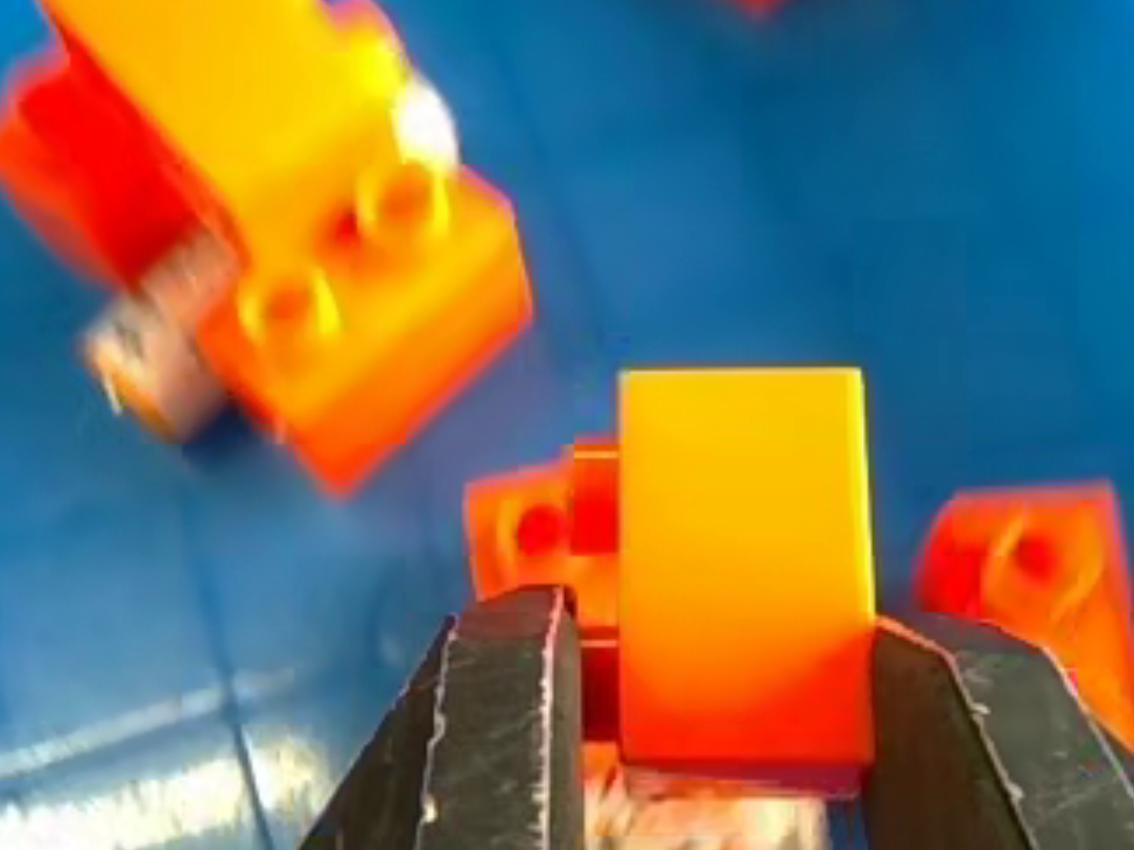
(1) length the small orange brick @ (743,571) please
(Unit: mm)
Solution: Somewhere around 31 mm.
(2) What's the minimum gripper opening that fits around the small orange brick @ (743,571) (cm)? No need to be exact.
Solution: About 2 cm across.
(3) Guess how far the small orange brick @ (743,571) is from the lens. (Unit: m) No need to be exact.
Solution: 0.10 m from the camera.
